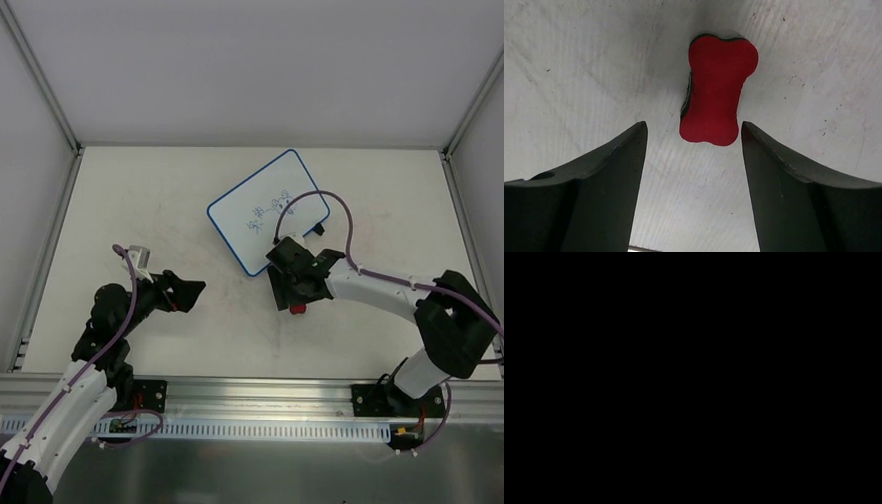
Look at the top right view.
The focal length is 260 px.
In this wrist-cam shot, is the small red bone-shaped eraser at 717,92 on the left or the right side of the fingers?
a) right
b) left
a)

